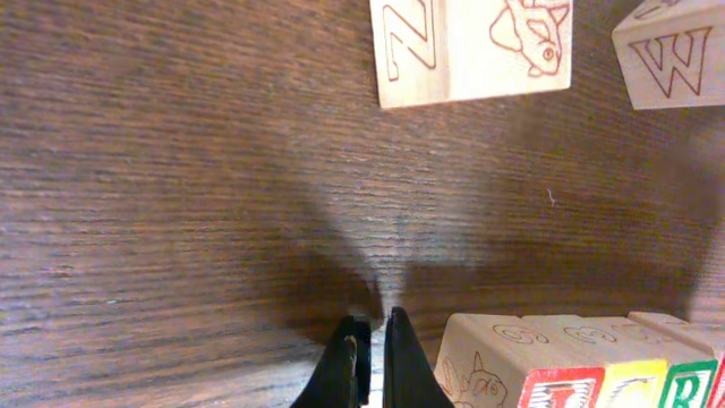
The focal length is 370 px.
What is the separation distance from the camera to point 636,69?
118 mm

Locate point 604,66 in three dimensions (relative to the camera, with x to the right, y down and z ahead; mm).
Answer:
(79, -45, 119)

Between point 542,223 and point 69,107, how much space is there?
0.415 ft

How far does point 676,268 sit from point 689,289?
1.8 cm

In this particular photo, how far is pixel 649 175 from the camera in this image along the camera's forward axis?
139 millimetres

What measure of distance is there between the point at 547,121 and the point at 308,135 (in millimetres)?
76

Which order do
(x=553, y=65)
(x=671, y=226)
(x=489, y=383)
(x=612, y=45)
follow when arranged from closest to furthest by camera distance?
(x=553, y=65) < (x=489, y=383) < (x=612, y=45) < (x=671, y=226)

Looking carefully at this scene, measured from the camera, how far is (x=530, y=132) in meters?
0.111

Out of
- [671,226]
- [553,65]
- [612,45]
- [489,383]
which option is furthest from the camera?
[671,226]

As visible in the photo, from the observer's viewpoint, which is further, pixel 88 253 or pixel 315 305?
pixel 315 305

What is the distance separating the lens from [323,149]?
0.284 ft

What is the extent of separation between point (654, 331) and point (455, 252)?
9.0cm

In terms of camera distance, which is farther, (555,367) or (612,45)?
(612,45)

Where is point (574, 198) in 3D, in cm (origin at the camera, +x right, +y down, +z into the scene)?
(7.2, -0.2, 12.4)

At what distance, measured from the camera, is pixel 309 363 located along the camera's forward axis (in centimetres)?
9.5

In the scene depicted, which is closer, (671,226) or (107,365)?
(107,365)

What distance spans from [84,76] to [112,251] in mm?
33

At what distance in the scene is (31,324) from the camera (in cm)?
7.0

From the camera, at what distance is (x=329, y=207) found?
0.090 meters

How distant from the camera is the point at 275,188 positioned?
84mm

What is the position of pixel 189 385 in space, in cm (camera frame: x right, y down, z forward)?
(-4.0, 4.2, 8.4)

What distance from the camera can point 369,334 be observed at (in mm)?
79

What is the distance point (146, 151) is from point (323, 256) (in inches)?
1.76
